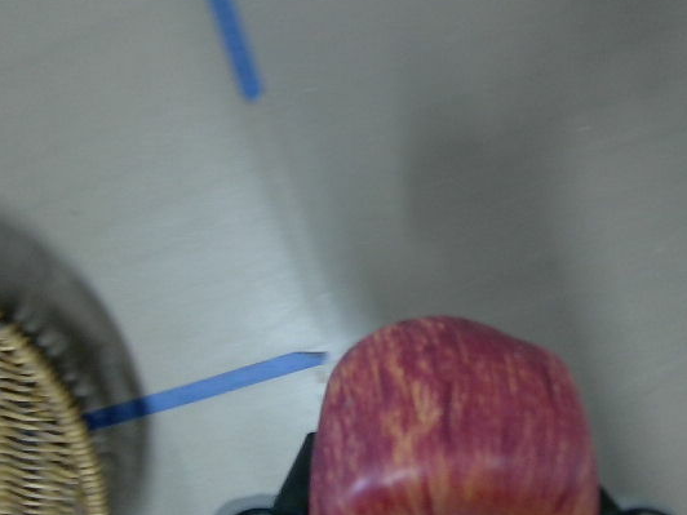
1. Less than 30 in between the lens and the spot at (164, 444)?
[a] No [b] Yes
b
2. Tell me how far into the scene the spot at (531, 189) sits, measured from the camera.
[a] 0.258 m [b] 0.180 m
a
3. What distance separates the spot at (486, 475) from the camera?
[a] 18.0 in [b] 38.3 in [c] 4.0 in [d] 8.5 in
c
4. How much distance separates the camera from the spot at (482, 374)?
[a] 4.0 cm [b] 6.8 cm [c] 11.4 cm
c
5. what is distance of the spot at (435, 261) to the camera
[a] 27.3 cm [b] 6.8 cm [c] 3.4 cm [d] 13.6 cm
a
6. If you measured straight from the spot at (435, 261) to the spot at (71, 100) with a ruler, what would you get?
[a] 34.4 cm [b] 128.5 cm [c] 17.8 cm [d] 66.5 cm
c
